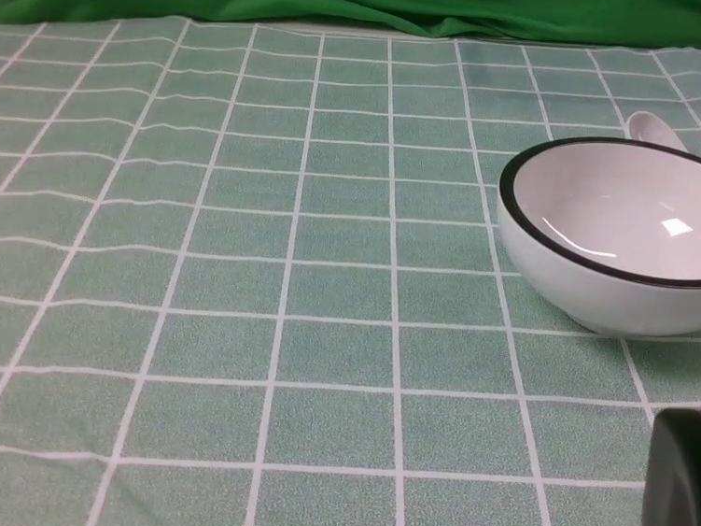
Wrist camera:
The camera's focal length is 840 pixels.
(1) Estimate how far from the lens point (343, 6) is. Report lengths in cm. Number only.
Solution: 61.2
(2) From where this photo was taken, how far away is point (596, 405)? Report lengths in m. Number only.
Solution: 0.314
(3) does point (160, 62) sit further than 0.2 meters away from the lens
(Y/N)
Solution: Y
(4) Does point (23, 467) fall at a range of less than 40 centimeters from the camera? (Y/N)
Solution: Y
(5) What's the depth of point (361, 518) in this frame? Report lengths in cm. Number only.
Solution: 26.8
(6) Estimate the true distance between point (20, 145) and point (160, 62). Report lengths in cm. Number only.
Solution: 12.8
